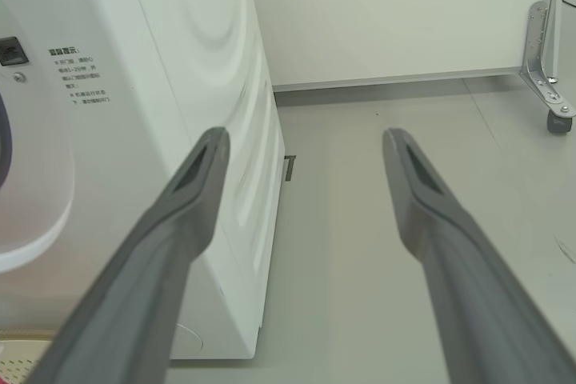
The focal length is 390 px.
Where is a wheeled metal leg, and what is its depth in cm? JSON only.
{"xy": [562, 110], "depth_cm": 80.5}
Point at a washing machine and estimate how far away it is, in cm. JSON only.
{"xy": [18, 22], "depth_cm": 26.1}
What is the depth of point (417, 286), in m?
0.60
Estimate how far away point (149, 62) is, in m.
0.31
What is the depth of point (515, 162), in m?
0.79
